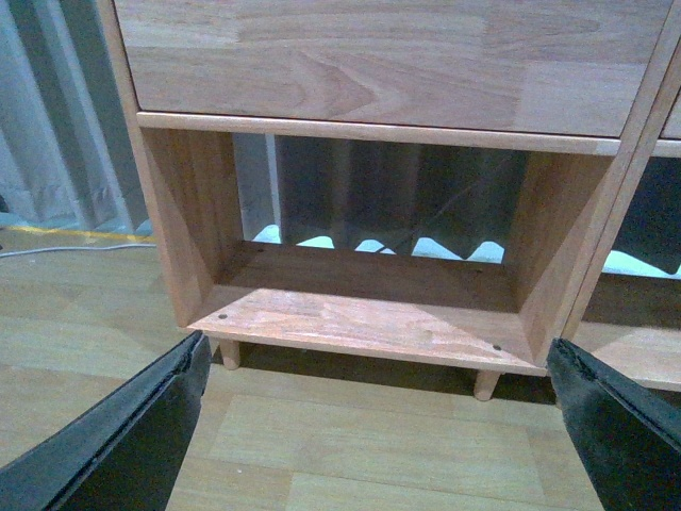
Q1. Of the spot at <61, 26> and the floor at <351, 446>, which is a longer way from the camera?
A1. spot at <61, 26>

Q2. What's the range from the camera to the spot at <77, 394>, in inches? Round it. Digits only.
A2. 31

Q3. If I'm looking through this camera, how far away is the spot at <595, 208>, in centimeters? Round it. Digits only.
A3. 48

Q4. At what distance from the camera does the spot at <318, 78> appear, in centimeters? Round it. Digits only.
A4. 45

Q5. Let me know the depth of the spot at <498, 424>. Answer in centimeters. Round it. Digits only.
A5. 73

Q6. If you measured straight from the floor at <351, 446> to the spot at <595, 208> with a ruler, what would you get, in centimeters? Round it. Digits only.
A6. 50

